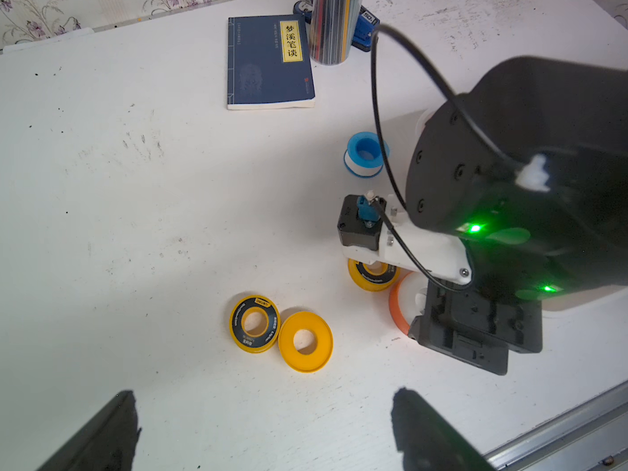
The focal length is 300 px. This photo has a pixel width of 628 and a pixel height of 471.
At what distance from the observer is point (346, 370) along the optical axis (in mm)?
318

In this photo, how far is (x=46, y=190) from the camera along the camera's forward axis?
34.5cm

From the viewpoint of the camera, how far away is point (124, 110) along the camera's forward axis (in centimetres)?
40.6

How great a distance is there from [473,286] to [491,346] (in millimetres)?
45

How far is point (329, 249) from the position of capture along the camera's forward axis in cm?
36.6

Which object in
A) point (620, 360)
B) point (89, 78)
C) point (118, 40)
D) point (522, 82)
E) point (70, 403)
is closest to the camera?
point (522, 82)

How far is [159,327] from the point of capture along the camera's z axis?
306 mm

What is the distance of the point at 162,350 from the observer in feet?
0.979

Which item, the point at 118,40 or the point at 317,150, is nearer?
the point at 317,150

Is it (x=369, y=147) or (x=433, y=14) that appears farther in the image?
(x=433, y=14)

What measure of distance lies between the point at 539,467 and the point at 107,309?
1.506ft

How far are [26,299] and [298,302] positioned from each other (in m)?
0.306

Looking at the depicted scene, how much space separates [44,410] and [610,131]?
435 millimetres

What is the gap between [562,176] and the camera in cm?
11.7

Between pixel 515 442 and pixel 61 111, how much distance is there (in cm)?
67.1

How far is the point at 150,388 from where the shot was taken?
284mm

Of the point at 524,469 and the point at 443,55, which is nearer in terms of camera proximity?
the point at 524,469

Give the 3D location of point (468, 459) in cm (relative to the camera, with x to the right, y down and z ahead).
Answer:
(3.3, 4.6, 7.0)

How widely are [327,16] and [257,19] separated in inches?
5.73

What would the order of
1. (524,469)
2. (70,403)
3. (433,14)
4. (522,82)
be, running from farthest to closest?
(433,14), (524,469), (70,403), (522,82)

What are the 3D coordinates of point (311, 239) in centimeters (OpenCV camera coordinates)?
(-0.6, 0.5, 36.8)

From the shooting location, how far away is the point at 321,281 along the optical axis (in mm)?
350

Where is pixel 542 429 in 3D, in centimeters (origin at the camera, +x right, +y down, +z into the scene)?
(22.2, 17.9, 32.6)
